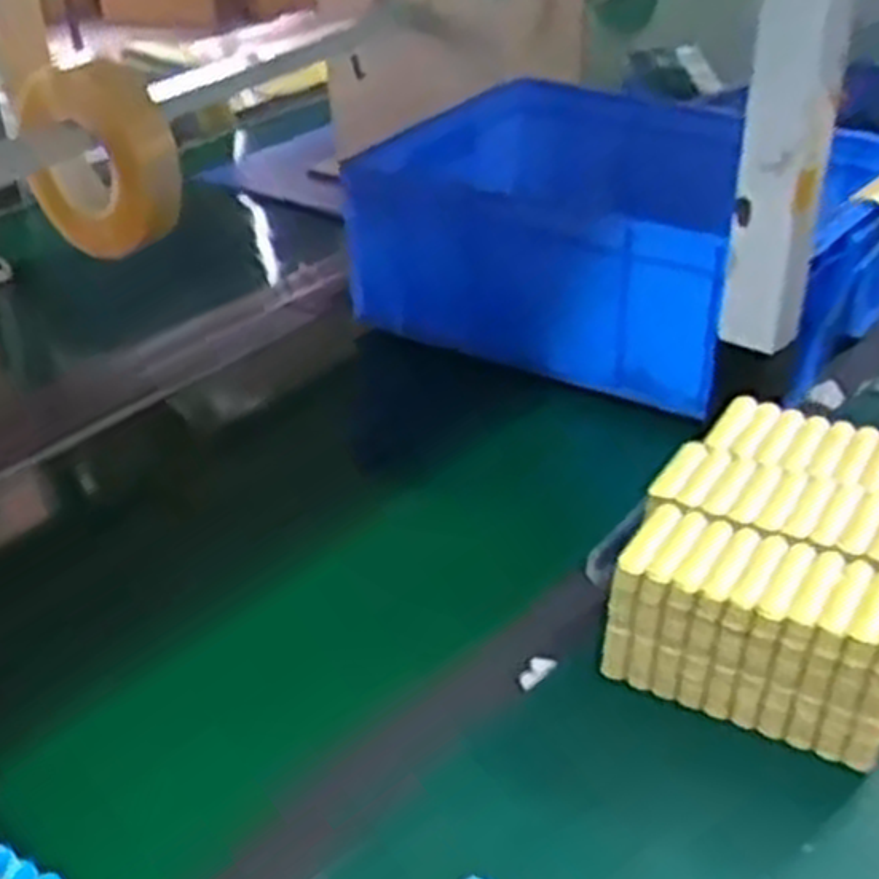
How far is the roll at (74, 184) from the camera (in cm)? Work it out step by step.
Endpoints: (104, 58), (104, 260)
Actual size ≈ 16.9 cm
Size in pixels = 260 - 58 = 202 px
Focal length ≈ 1210 px
Depth = focal length · actual size / size in pixels = 1210 · 16.9 / 202 = 101.2 cm
